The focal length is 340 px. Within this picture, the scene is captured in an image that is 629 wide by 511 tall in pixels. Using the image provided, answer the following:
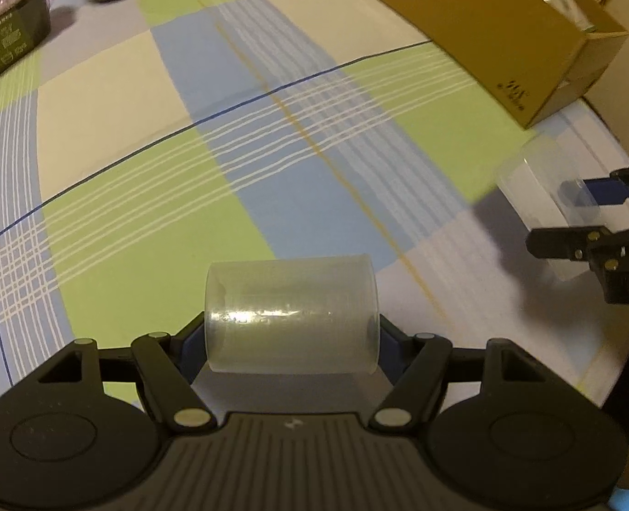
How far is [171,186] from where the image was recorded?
0.225 meters

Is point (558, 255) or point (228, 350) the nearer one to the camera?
point (228, 350)

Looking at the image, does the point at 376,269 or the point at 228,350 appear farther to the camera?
the point at 376,269

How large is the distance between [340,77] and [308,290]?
0.227m

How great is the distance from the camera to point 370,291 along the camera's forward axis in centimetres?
13.4

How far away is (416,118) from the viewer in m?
0.269

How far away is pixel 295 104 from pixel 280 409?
0.746 feet

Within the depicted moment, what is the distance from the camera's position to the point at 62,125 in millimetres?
236

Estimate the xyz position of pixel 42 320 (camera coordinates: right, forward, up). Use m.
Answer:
(-0.187, 0.180, -0.049)

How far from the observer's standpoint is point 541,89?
23.5 centimetres

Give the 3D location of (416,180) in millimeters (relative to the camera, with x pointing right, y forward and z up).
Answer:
(78, 246, 56)

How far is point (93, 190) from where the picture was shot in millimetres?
218

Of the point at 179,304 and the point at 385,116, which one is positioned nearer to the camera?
the point at 179,304

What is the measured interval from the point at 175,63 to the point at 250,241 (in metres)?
0.202

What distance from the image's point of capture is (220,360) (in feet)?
0.426

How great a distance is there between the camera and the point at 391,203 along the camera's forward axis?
237 mm

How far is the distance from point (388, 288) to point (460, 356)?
12.0cm

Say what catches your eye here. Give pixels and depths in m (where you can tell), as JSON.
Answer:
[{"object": "cardboard box", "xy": [484, 31], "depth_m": 0.249}, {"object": "clear plastic cup", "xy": [535, 183]}, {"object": "translucent plastic cup", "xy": [291, 311], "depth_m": 0.131}]
